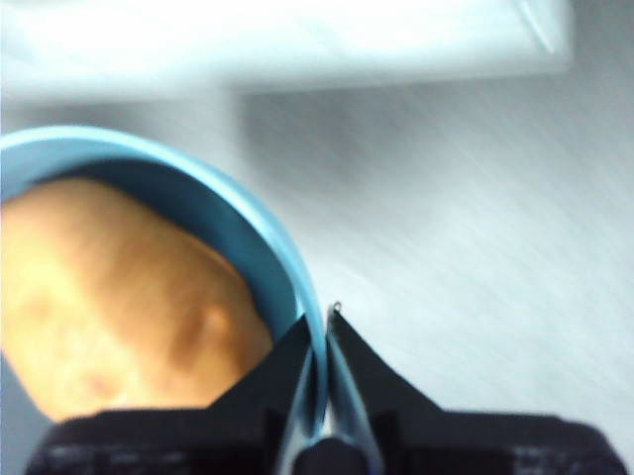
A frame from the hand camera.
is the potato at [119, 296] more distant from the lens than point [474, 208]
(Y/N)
N
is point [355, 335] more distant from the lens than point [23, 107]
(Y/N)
N
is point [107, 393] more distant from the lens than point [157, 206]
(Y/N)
N
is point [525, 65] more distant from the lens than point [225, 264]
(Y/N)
Y
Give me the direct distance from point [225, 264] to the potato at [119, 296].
1.4 inches
